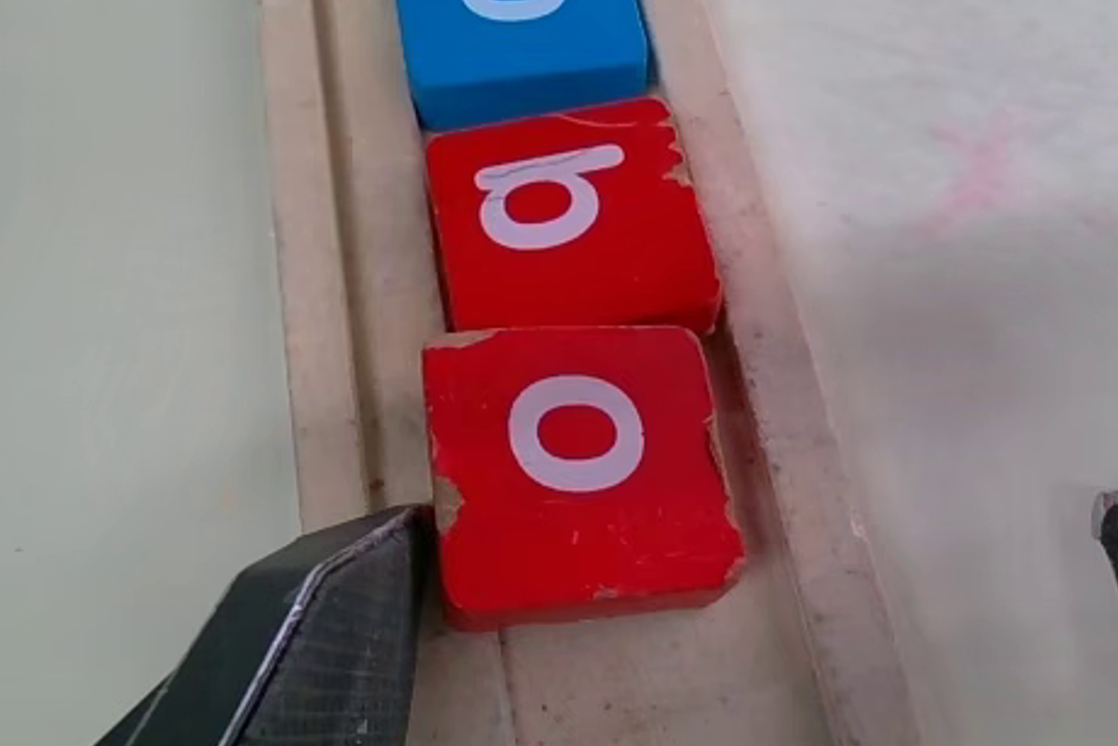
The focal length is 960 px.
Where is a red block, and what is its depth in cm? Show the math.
Position in the image: (584, 501)
Edge pixels: (569, 328), (597, 616)
Apparent size = sqrt((597 - 569)^2 + (616 - 328)^2) = 289 px
Real size: about 3.0 cm
Distance = focal length * real size / apparent size = 960 * 3.0 / 289 = 10.0 cm
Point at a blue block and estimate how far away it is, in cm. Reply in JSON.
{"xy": [518, 15], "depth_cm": 12.3}
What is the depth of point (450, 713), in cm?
9.5
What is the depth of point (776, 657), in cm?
10.0
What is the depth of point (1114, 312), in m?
0.121
